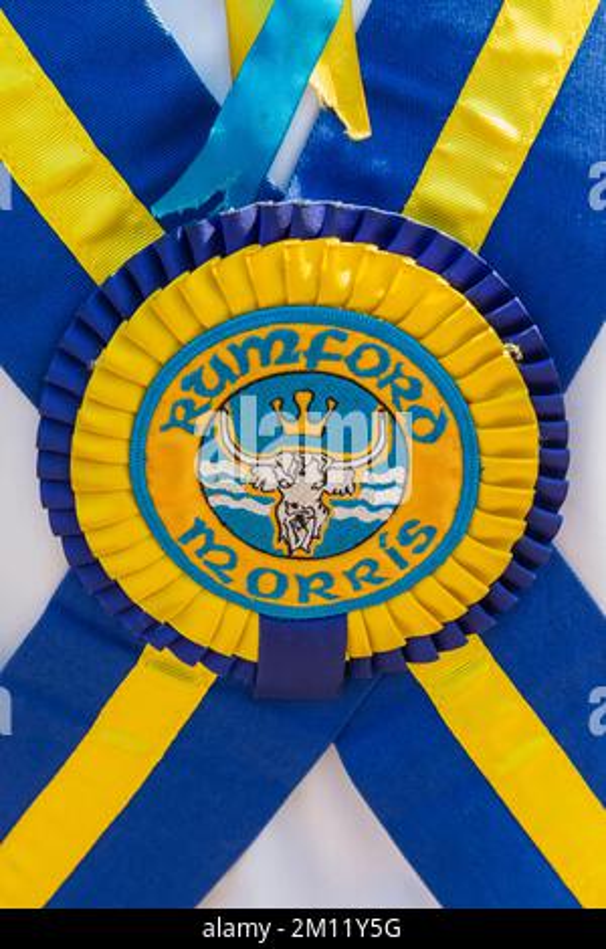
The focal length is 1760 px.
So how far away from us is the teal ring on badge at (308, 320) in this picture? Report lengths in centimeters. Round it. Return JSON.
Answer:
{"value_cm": 42}
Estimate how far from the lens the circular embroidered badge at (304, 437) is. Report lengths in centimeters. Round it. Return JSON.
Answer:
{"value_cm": 42}
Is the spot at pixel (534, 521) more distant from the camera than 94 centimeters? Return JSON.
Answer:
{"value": false}
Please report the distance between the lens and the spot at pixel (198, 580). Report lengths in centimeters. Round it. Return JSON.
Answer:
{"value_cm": 43}
